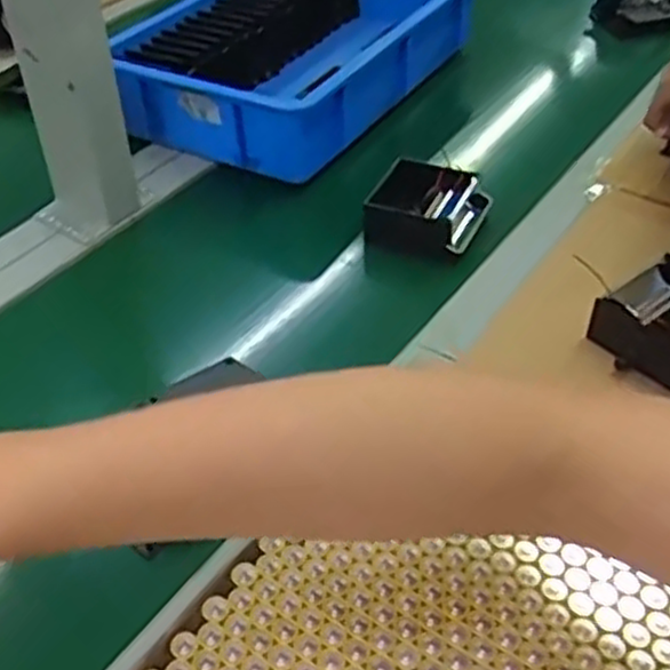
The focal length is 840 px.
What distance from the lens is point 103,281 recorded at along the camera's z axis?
2.727ft

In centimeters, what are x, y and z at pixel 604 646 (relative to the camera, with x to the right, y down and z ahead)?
(13.0, 15.1, 42.1)

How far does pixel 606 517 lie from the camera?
1.090 ft

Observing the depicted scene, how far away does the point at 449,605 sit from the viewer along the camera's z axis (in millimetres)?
437

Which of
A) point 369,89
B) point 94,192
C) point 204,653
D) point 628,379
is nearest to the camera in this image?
point 204,653

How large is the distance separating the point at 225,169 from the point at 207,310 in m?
0.145

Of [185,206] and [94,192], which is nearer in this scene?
[94,192]

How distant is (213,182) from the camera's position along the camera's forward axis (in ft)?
2.758

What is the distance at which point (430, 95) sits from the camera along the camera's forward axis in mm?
996

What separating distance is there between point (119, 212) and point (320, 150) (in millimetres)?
199

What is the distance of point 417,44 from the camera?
89.5cm

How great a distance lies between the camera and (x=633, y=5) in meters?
1.080

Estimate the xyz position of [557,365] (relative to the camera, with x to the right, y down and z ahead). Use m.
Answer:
(0.169, 0.023, 0.655)

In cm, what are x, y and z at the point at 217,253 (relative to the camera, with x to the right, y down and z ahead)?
(-12.0, -8.4, 85.4)

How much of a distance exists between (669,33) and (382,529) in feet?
2.796

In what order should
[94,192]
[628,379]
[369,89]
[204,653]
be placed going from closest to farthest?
[204,653], [628,379], [94,192], [369,89]

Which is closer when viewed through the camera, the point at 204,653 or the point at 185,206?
the point at 204,653

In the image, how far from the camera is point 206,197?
842mm

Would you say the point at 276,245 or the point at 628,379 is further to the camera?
the point at 276,245

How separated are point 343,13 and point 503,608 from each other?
2.814 ft

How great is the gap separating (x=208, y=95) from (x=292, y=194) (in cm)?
13.4

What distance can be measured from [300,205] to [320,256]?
59 mm

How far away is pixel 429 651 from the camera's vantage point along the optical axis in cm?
41.8
